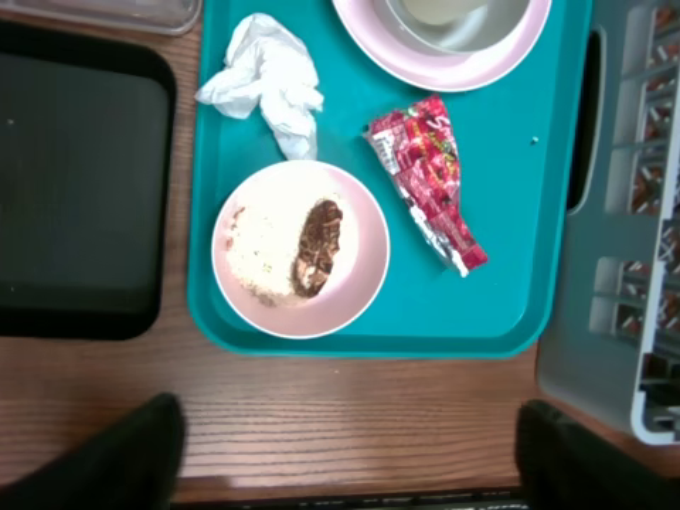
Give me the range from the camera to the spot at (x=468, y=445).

41.1cm

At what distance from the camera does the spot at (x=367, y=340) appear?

37.4cm

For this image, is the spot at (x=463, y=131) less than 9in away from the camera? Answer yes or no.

no

